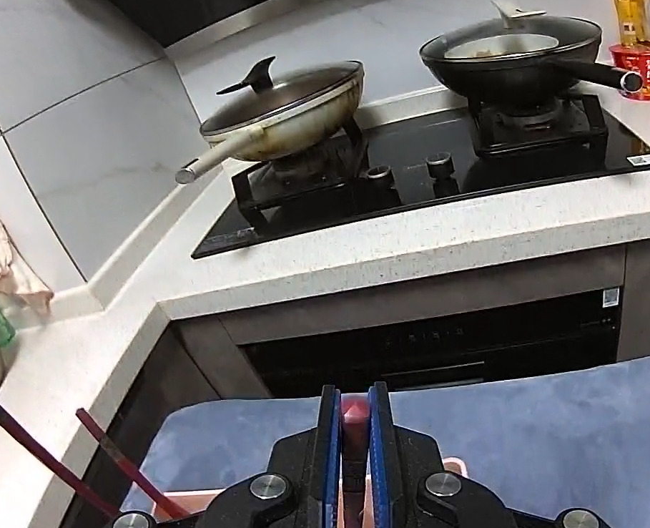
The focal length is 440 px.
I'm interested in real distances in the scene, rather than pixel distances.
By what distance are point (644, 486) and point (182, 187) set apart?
100.2 centimetres

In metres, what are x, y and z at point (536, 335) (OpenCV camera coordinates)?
(0.305, 0.102, 0.585)

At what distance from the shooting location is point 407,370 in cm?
66.8

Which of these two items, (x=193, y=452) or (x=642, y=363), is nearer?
(x=642, y=363)

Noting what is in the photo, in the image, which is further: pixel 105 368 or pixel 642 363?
pixel 105 368

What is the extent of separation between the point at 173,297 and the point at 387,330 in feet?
1.072

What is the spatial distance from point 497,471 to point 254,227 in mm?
545

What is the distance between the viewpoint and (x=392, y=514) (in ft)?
0.225

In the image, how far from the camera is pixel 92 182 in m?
0.741

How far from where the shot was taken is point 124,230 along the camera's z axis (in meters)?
0.810

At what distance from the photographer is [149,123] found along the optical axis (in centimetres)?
92.2

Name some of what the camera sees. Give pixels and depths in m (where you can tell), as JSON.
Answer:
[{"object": "lidded pan", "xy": [280, 103], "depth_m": 0.704}, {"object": "black wok", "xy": [517, 52]}, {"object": "black hob", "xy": [424, 174], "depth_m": 0.683}, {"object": "blue cloth", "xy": [602, 453], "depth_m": 0.284}]

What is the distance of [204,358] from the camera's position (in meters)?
0.738

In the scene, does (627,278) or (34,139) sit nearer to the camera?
(627,278)

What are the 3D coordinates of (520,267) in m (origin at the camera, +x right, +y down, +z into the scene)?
(0.246, 0.003, 0.522)

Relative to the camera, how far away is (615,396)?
1.050 ft

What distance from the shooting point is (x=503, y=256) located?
1.652 ft

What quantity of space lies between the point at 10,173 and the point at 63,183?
0.105 meters
